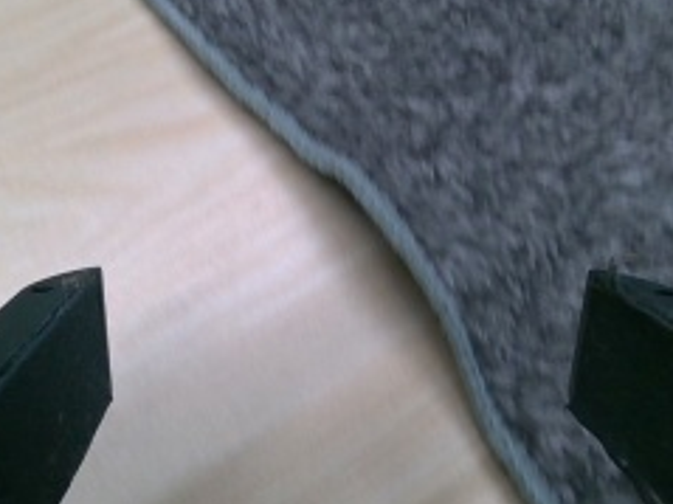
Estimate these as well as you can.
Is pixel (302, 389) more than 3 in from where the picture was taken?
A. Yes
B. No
A
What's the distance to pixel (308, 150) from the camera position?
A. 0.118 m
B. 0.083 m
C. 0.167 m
C
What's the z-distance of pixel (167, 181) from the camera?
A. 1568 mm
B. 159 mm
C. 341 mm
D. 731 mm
B
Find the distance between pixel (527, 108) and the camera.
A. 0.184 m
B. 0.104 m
A
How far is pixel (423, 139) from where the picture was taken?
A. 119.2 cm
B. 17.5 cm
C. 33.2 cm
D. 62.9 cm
B
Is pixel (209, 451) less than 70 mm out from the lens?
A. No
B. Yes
A
